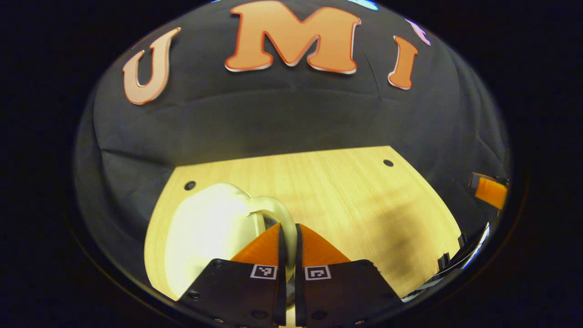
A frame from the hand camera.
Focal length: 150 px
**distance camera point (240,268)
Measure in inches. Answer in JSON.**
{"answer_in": 2.4}

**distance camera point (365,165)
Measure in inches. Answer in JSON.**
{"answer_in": 23.0}

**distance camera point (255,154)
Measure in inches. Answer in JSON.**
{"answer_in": 22.0}

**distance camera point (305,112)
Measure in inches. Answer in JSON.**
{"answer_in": 17.3}

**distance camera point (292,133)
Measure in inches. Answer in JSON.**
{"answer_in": 19.8}

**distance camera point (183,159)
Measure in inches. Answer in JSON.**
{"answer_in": 19.7}

